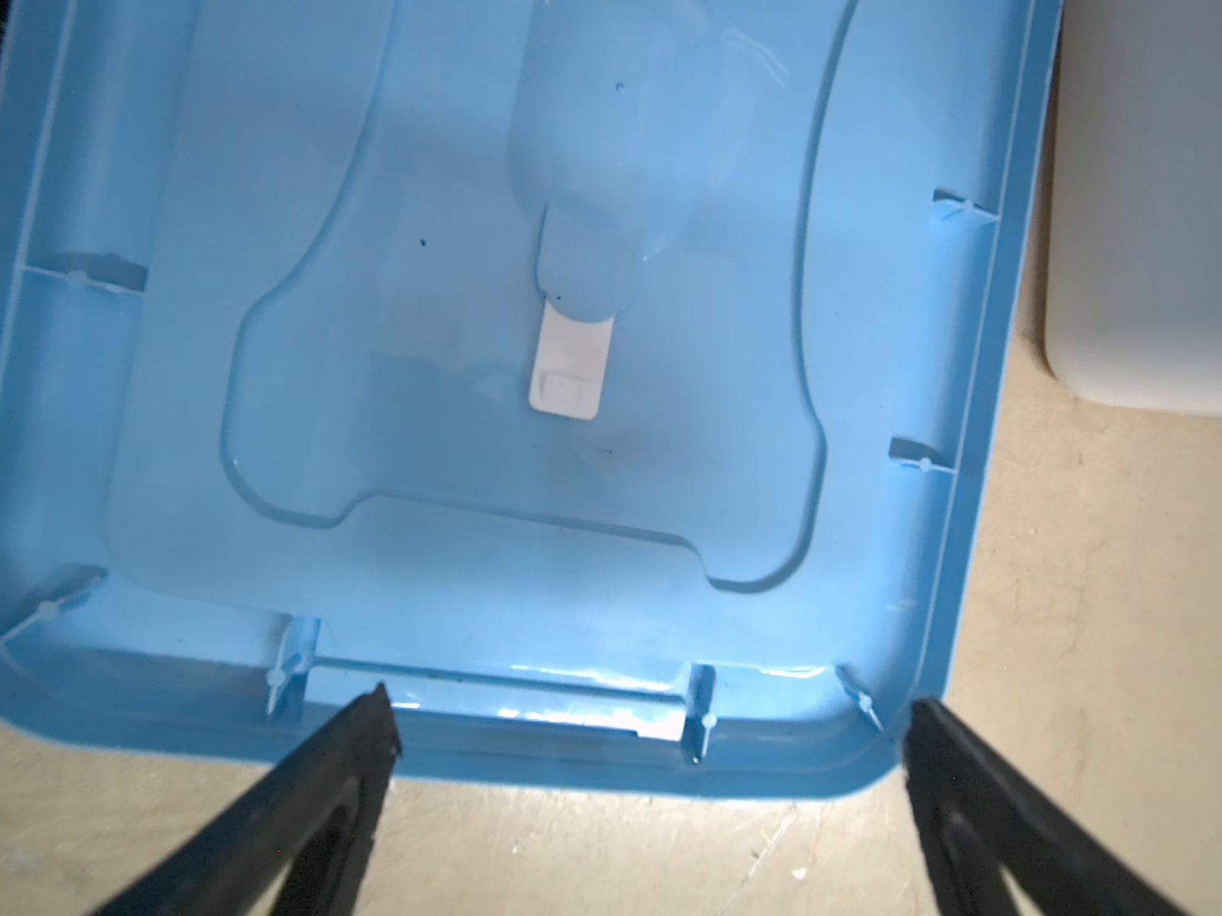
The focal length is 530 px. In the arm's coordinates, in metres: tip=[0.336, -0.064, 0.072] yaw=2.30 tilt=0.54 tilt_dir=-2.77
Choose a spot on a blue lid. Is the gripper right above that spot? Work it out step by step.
Blue lid: pixel (495, 503)
Spot straight below the gripper: (604, 633)
Offset right in the image ≈ -0.029 m
Offset up in the image ≈ 0.034 m
Image right, in the arm's axes = (cos(yaw), sin(yaw)) = (cos(2.30), sin(2.30)) = (-0.666, 0.746)
Image up, in the arm's axes = (-sin(yaw), cos(yaw)) = (-0.746, -0.666)
Move = offset right × image right + offset up × image up = -0.029 × (-0.666, 0.746) + 0.034 × (-0.746, -0.666) = (-0.006, -0.044) m
New position = tip + move = (0.336, -0.064) + (-0.006, -0.044) = (0.330, -0.108) m
Distance to move = √((-0.006)² + (-0.044)²) = 0.044 m
Lined up (within 0.02 m)? 0.044 ≥ 0.02, so no
